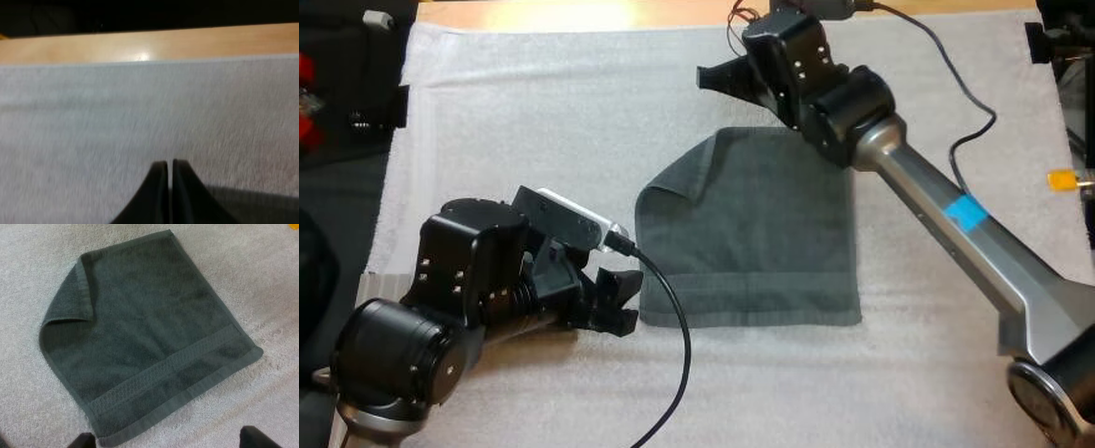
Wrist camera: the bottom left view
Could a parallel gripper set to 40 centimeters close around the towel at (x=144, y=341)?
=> Yes.
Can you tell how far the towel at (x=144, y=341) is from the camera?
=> ~39.0 centimeters.
